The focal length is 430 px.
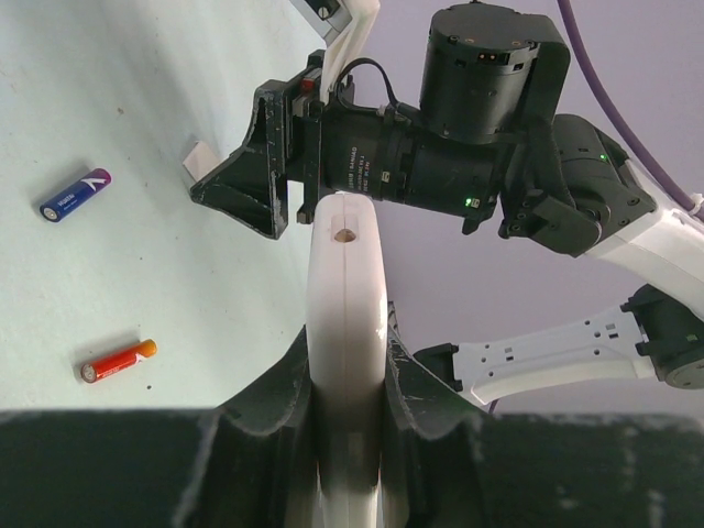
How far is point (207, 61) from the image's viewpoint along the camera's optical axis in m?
0.369

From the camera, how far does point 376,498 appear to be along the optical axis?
0.111 meters

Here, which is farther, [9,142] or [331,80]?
[331,80]

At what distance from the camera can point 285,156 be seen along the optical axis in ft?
0.864

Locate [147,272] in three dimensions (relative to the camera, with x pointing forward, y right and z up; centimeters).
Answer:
(26.5, -12.9, -0.3)

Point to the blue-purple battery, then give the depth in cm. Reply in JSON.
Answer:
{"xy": [75, 195], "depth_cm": 21.5}

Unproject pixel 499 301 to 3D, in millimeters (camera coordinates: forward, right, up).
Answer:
(807, 271, -65)

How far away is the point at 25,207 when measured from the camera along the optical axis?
0.650 ft

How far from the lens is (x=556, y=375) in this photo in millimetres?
447

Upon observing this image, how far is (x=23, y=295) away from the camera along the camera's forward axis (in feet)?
0.625

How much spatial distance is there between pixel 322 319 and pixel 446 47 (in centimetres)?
17.5

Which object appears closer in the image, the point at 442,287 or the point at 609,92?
the point at 609,92

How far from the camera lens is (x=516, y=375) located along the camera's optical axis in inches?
18.10

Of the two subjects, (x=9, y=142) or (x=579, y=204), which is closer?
(x=9, y=142)

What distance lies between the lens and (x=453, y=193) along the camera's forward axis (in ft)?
0.877

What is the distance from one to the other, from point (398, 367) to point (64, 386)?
0.178 metres

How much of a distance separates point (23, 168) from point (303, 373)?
0.186 meters

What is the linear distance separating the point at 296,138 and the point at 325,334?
19.9 cm

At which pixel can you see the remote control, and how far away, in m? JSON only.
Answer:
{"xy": [347, 319], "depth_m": 0.089}
